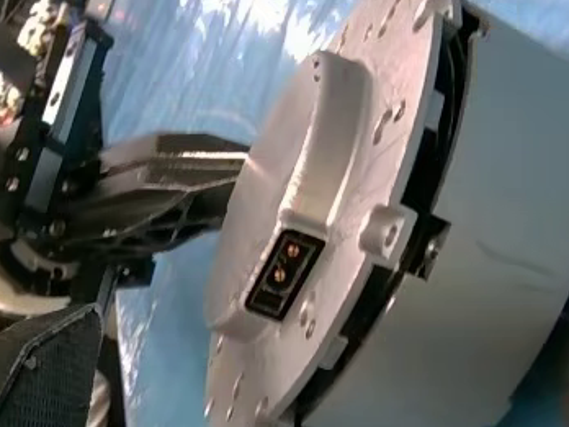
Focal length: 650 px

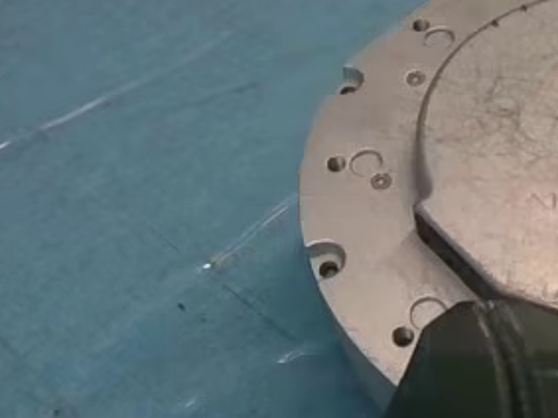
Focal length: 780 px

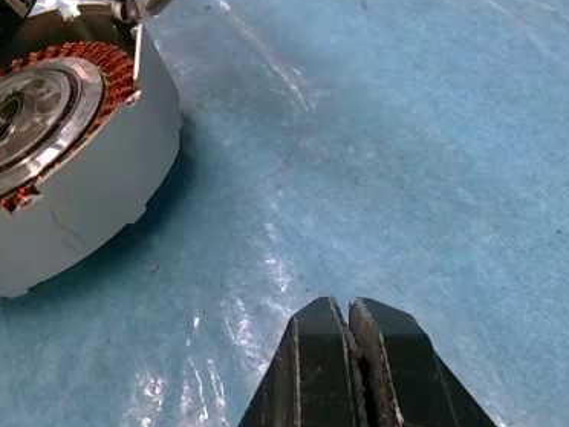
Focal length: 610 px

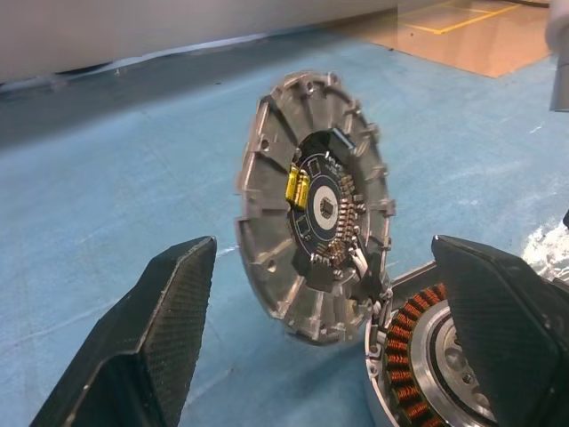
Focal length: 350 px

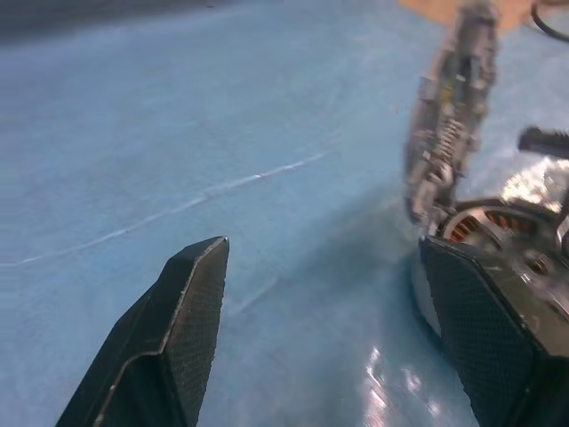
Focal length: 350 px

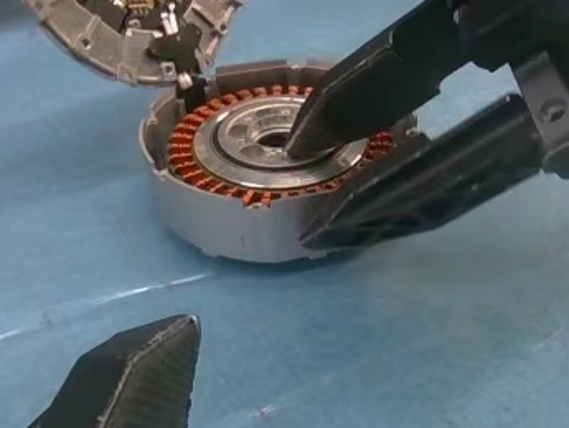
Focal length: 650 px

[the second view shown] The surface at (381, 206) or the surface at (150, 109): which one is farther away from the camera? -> surface at (150, 109)
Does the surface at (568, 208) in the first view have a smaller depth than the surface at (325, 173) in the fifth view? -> yep
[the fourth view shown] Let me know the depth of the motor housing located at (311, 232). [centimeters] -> 13.5
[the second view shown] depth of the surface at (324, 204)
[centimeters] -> 13.1
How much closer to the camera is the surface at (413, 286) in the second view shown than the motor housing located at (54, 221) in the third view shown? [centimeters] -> 2.4
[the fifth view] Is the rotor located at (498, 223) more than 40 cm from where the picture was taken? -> nope
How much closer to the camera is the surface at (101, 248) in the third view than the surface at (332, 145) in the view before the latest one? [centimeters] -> 9.0
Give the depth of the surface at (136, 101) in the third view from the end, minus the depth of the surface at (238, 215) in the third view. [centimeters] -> 24.9
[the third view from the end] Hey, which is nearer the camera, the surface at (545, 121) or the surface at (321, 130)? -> surface at (321, 130)
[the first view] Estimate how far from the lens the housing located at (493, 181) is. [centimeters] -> 8.5
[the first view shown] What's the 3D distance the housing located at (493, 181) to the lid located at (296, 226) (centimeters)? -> 2.7
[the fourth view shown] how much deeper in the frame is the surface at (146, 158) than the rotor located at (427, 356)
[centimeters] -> 17.9
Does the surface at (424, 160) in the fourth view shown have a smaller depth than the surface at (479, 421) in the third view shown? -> nope
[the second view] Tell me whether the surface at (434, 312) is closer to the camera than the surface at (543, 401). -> nope
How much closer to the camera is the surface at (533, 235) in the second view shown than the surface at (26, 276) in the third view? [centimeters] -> 3.3
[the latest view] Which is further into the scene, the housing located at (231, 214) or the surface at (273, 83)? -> surface at (273, 83)
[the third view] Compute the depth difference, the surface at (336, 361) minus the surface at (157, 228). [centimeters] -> -9.7
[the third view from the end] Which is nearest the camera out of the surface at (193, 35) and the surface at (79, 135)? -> surface at (79, 135)
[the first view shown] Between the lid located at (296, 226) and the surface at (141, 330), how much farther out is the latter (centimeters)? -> 24.4
